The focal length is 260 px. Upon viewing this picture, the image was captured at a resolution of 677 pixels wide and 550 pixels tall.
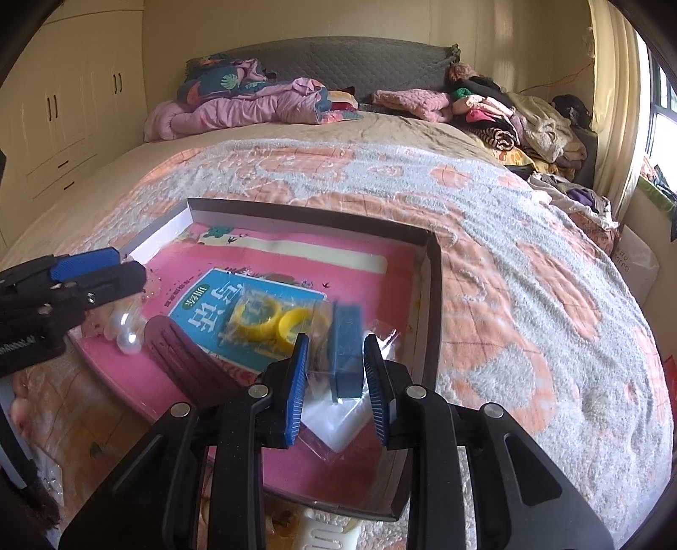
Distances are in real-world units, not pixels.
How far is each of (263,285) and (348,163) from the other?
1.205 ft

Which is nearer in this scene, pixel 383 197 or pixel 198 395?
pixel 198 395

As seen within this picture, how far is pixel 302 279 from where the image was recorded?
0.741 ft

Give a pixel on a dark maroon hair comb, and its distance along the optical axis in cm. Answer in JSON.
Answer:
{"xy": [186, 355], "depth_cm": 15.2}

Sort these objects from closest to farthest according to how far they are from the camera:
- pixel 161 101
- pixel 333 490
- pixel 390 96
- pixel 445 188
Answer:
pixel 333 490 < pixel 445 188 < pixel 390 96 < pixel 161 101

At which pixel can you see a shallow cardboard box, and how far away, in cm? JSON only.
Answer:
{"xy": [433, 296], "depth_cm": 17.5}

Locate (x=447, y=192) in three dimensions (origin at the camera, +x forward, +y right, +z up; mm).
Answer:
(396, 188, 145)

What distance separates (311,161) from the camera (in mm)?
487

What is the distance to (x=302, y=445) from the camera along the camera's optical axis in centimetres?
12.2

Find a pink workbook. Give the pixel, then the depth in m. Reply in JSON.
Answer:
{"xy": [233, 294], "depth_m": 0.206}

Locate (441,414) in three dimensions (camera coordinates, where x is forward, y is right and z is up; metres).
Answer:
(0.062, 0.030, -0.039)

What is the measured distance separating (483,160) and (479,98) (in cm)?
83.7

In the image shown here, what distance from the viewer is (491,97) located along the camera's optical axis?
3.284 ft

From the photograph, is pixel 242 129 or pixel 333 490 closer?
pixel 333 490

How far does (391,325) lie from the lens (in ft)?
0.62

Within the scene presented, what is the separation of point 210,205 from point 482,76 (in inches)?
76.90

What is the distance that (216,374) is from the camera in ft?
0.48

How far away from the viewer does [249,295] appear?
0.657ft

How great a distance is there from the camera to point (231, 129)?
101.2cm

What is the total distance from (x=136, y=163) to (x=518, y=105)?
6.637ft

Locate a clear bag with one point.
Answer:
(346, 351)
